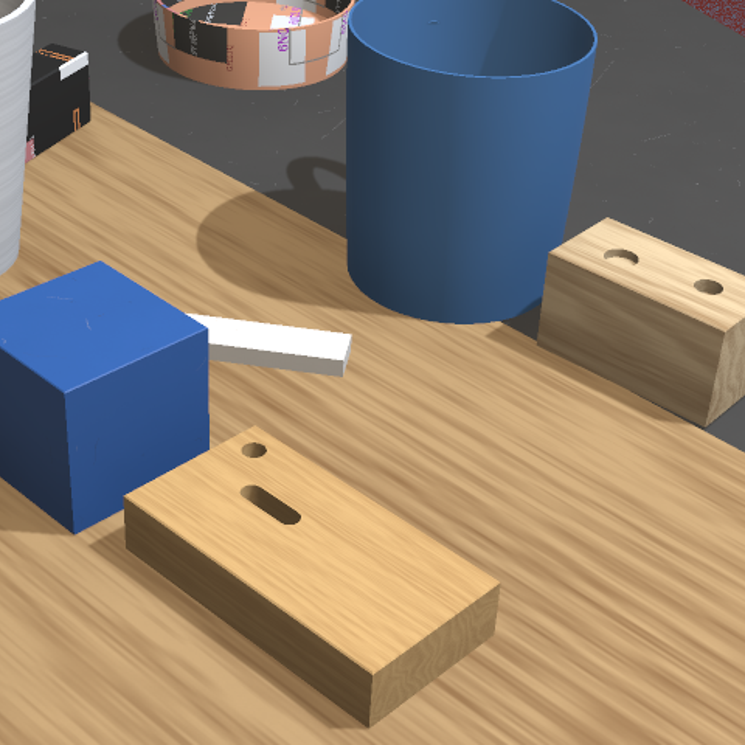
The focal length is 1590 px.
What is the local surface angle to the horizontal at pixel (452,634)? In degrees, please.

90°.

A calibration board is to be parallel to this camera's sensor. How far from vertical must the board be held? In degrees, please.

34°.

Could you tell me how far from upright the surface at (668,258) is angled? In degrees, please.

90°.

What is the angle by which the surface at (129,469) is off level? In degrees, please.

90°.

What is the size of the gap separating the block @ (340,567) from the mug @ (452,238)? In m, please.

0.11m.

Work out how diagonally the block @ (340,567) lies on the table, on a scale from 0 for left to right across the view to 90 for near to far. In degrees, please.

44°.

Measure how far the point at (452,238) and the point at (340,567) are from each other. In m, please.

0.17m.

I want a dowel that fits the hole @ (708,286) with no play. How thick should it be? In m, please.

0.01m.

